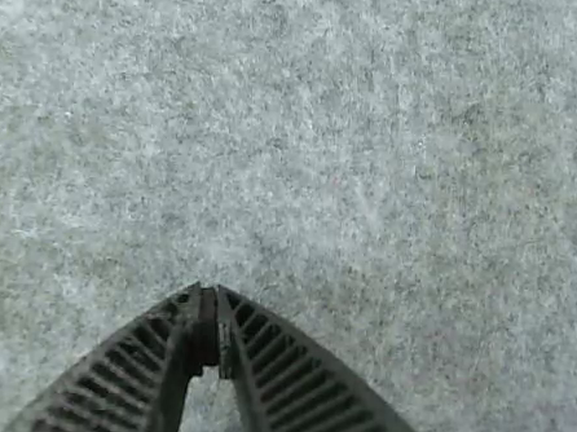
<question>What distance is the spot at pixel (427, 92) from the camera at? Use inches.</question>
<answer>6.8 inches.</answer>
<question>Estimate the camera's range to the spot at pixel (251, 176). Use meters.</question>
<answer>0.158 meters.</answer>
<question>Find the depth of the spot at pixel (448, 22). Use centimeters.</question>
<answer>17.9 centimeters.</answer>
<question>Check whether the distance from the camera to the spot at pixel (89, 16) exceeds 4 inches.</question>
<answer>Yes.</answer>
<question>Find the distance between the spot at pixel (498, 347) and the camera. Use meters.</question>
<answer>0.161 meters.</answer>
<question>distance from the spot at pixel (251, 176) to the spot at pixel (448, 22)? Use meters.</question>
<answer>0.077 meters.</answer>
